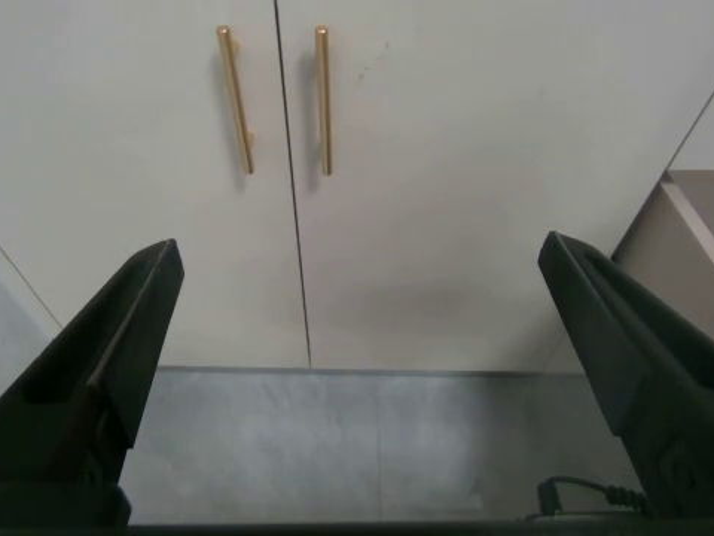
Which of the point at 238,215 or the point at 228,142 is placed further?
the point at 238,215

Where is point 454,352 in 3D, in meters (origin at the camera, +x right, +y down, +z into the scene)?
(0.158, 0.139, 0.807)

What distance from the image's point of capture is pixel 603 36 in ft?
1.383

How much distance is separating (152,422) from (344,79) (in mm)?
702

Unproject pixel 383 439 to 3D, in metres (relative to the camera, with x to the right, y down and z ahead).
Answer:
(0.044, 0.304, 0.856)

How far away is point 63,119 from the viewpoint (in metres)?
0.456

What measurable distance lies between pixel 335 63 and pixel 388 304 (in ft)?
1.202

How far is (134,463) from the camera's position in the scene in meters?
0.796

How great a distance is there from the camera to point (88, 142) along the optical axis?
0.476 meters

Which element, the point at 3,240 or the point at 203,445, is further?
the point at 203,445

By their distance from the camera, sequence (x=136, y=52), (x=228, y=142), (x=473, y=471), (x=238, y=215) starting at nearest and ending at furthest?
(x=136, y=52) < (x=228, y=142) < (x=238, y=215) < (x=473, y=471)

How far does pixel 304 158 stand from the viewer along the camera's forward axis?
0.503 m

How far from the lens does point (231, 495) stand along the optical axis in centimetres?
77.9

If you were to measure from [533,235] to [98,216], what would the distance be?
52.4 cm

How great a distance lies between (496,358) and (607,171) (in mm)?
388

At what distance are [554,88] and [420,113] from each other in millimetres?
123

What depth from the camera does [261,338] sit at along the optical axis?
759 millimetres

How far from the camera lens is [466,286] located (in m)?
0.678

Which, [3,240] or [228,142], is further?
[3,240]

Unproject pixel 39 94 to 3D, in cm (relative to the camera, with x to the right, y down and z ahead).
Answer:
(-30.0, -16.4, 43.5)

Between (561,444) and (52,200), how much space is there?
0.879 meters

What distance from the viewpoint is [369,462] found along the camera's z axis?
82.9cm

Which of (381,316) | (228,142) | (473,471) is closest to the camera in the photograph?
(228,142)
